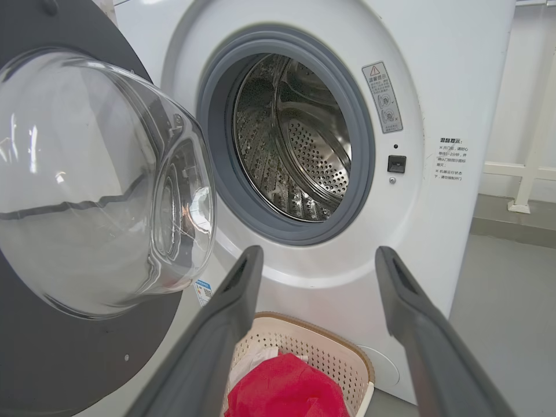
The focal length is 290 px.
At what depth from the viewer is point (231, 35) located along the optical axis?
448 millimetres

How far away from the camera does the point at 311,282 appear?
1.721ft

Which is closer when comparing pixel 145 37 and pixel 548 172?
pixel 145 37

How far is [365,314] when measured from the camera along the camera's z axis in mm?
467

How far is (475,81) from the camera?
273mm

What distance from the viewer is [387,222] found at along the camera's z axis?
1.325 feet

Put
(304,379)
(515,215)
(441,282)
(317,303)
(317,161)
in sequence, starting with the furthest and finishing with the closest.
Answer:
(515,215), (317,161), (317,303), (304,379), (441,282)

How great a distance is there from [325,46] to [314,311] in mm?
444

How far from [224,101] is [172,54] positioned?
0.353 ft

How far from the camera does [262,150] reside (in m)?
0.847

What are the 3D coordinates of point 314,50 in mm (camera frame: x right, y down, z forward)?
(47, -204, 378)

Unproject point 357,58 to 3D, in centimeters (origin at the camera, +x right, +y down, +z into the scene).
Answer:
(9.7, -18.4, 35.2)

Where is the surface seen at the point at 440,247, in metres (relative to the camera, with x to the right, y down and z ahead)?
(0.214, 0.051, 0.350)

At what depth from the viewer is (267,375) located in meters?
0.497

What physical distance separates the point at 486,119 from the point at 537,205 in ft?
3.831

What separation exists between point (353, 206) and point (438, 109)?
17.4 centimetres

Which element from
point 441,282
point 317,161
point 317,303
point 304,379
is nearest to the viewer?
point 441,282

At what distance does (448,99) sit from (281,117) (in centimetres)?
63.9

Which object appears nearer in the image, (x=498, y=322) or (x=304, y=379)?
(x=304, y=379)

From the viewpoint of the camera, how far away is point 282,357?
54.2cm

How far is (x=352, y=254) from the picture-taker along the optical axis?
1.509 ft

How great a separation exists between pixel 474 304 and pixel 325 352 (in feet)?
1.650

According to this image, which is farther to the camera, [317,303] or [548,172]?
[548,172]
